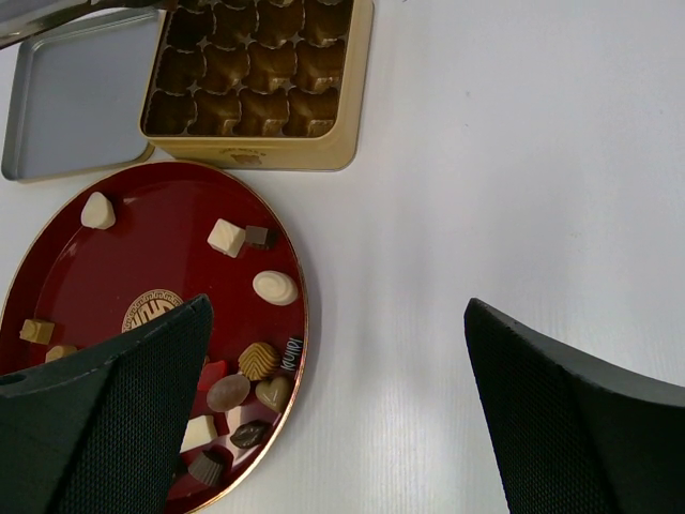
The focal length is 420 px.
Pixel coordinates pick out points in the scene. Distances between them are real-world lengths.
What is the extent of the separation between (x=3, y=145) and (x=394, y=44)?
446 mm

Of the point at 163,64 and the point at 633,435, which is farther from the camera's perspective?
the point at 163,64

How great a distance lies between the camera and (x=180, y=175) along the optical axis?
391mm

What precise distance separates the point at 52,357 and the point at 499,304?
15.26 inches

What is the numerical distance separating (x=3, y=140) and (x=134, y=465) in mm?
537

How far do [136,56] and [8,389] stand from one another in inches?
19.06

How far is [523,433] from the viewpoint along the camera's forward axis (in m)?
0.100

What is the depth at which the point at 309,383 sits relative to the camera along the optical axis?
33.3 cm

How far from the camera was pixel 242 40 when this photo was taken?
38.6 cm

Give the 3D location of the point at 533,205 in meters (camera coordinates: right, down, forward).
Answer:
(0.146, -0.040, 0.322)

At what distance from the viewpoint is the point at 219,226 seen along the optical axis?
0.361m

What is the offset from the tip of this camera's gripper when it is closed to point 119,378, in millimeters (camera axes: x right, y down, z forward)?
(-45, 8, -61)

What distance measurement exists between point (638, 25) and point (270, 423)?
0.431 meters

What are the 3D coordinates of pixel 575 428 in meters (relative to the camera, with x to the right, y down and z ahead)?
(0.044, 0.033, 0.078)

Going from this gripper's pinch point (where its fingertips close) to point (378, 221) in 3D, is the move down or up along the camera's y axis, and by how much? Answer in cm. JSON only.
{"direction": "up", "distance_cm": 4.7}

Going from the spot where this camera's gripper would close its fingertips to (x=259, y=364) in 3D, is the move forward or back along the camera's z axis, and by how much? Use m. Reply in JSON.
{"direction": "forward", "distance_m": 0.175}

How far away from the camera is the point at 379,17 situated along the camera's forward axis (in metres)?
0.390

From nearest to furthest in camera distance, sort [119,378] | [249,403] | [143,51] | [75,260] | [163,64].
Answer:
[119,378], [249,403], [163,64], [75,260], [143,51]

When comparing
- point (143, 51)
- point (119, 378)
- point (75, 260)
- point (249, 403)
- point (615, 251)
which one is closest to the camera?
point (119, 378)

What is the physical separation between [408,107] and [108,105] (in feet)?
1.054

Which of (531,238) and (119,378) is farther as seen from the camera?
(531,238)

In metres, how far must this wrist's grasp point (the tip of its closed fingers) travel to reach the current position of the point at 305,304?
0.173

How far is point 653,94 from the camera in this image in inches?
12.53

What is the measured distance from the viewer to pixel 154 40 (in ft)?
1.479

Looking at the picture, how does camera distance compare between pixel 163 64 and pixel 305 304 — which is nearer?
pixel 305 304

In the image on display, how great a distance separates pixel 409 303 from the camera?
32.8 cm

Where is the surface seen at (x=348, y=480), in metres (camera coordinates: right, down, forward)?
(0.003, 0.167, 0.310)
